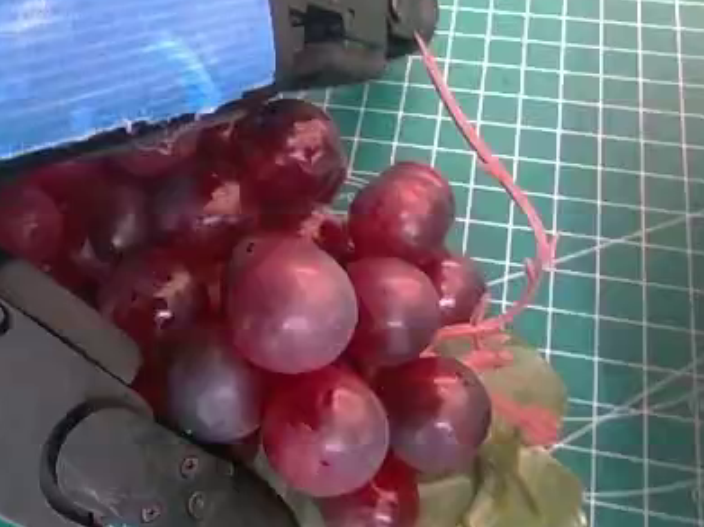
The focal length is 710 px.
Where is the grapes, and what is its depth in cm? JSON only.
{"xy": [294, 324], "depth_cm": 10.2}
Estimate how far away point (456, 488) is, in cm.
13.0
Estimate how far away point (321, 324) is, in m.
0.102
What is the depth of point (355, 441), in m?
0.106
